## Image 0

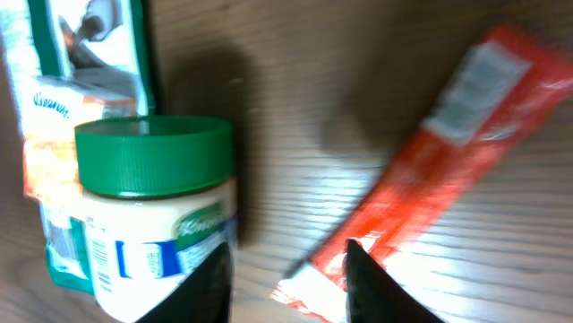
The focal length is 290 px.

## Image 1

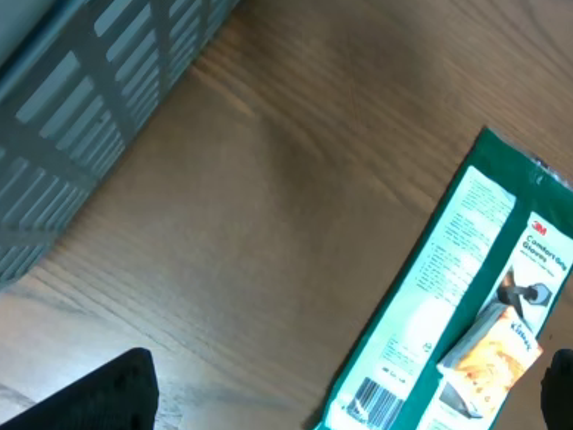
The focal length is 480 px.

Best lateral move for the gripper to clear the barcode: left.
